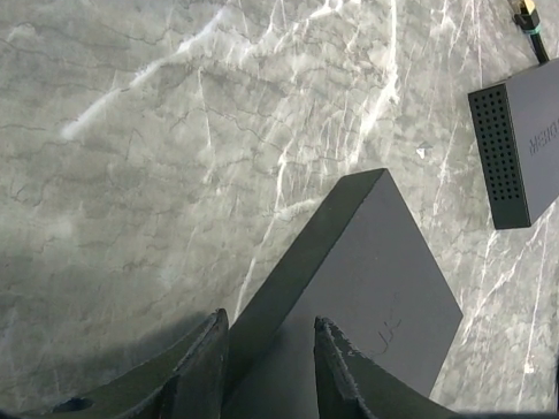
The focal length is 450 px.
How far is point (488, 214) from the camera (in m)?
0.322
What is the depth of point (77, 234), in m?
0.132
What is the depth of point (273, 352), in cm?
15.4
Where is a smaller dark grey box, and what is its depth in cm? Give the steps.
Position in the image: (526, 117)
Opposite edges: (519, 73), (547, 208)
Apparent span = sqrt((547 - 519)**2 + (208 - 73)**2) = 138 px
Physical span ~ 9.9 cm
Distance from the camera = focal length * physical span / apparent span = 450 * 9.9 / 138 = 32.3 cm
